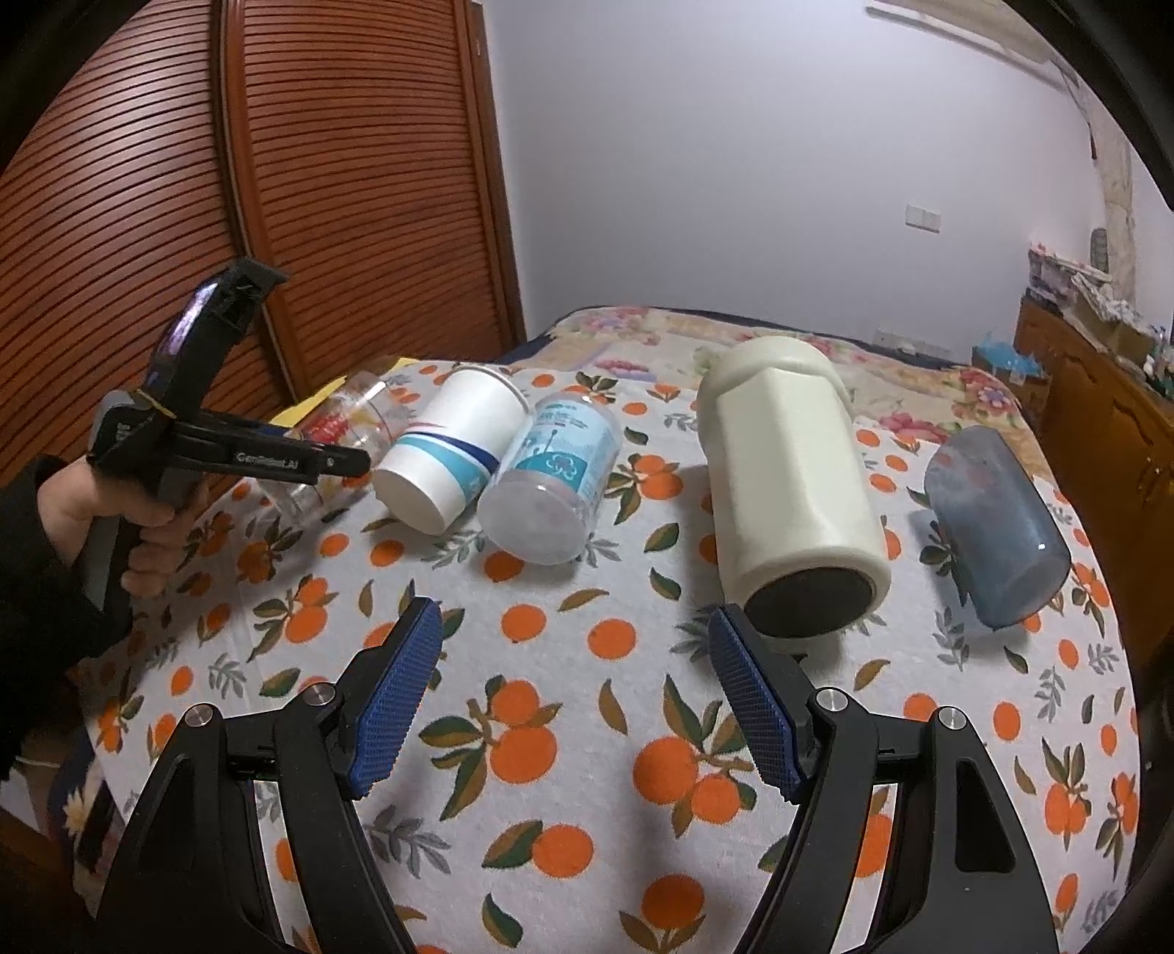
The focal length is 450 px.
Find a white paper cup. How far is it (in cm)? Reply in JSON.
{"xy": [442, 461], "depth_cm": 22.6}
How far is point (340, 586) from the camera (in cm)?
22.2
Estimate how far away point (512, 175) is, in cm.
186.4
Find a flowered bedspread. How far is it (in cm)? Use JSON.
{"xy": [662, 346], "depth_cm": 110.3}
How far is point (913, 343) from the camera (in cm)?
157.4
